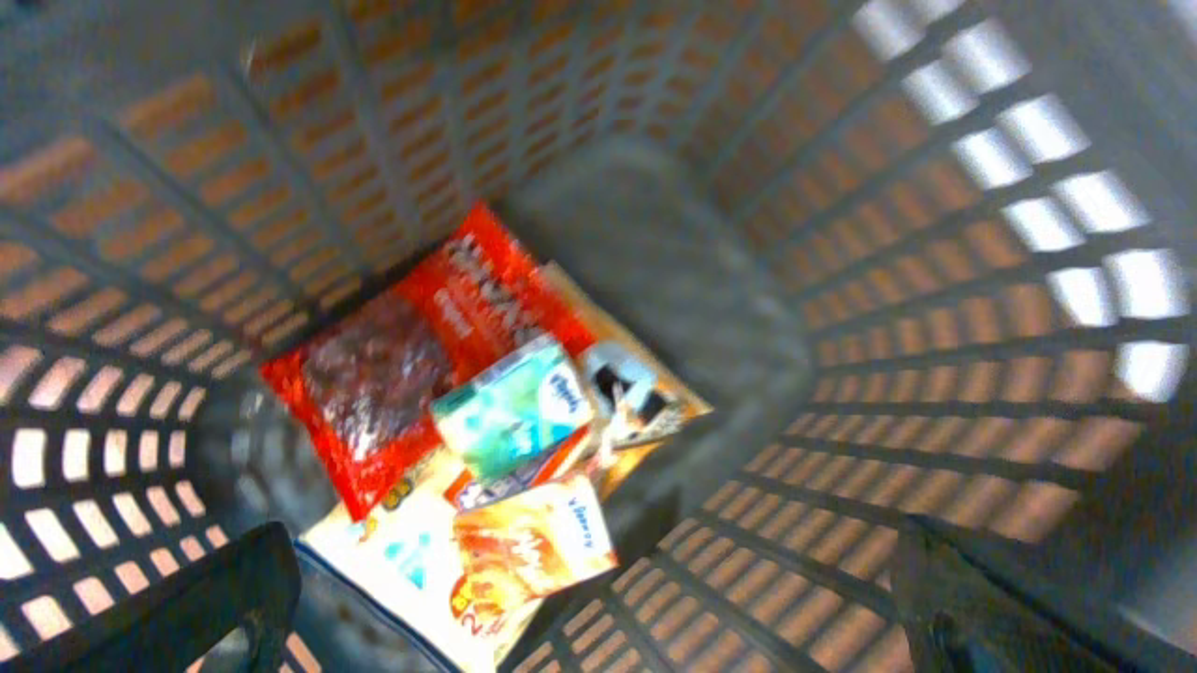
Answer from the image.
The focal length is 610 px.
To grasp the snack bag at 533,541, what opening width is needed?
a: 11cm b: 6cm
b
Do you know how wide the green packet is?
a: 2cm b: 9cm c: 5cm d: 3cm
c
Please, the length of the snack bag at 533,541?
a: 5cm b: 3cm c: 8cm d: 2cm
c
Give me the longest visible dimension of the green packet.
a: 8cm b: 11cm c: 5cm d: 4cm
a
